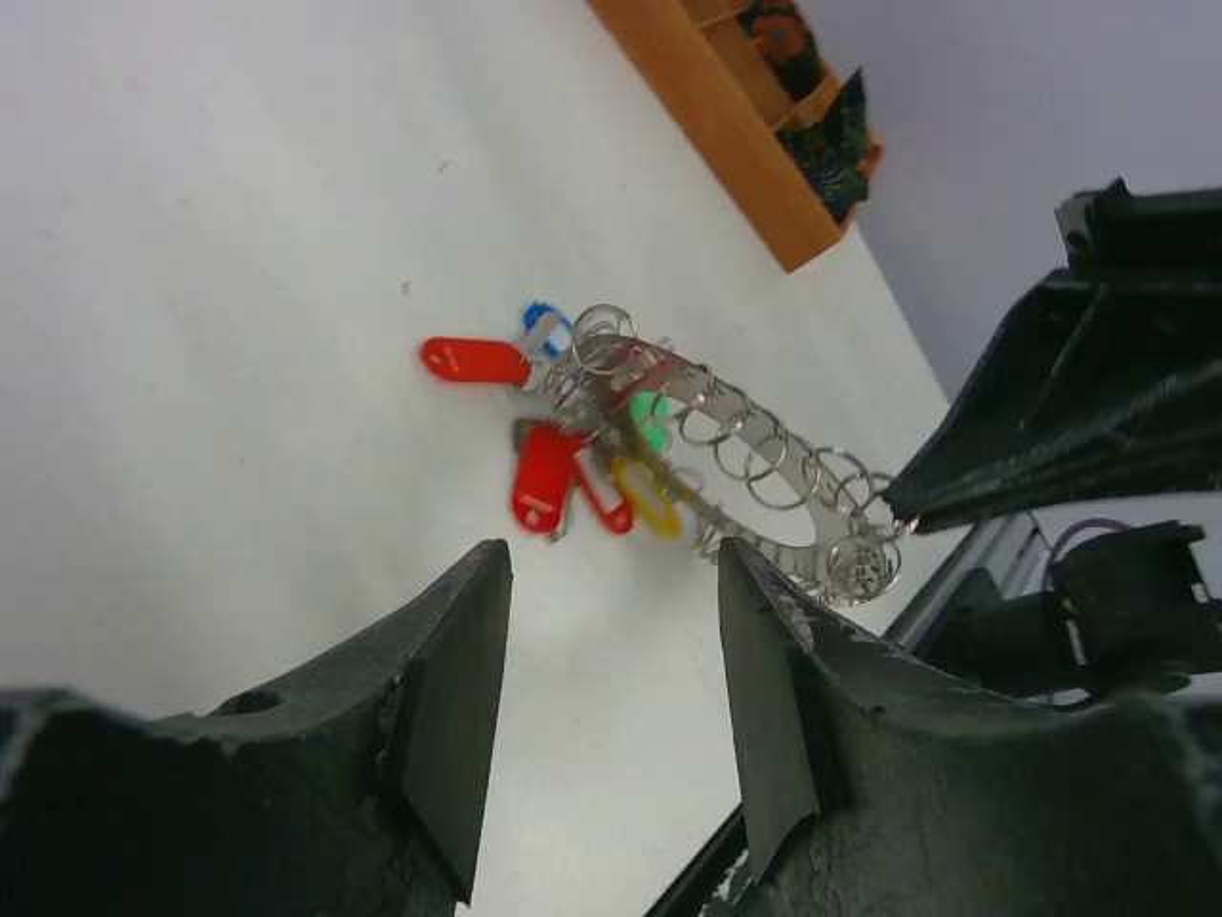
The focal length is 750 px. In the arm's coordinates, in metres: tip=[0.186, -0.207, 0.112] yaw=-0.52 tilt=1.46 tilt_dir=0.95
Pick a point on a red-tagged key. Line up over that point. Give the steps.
Red-tagged key: at (451, 358)
Spot straight below the gripper: (360, 670)
Offset right in the image: about 0.012 m
Offset up in the image: about 0.121 m
Image right, in the arm's axes = (cos(yaw), sin(yaw)) = (cos(-0.52), sin(-0.52)) = (0.868, -0.497)
Image up, in the arm's axes = (-sin(yaw), cos(yaw)) = (0.497, 0.868)
Move = offset right * image right + offset up * image up = 0.012 * (0.868, -0.497) + 0.121 * (0.497, 0.868) = (0.071, 0.099) m
New position = tip + move = (0.186, -0.207) + (0.071, 0.099) = (0.257, -0.108) m
Length of the move = sqrt(0.071^2 + 0.099^2) = 0.122 m
Lined up before moving (within 0.02 m)? 0.122 >= 0.02, so no
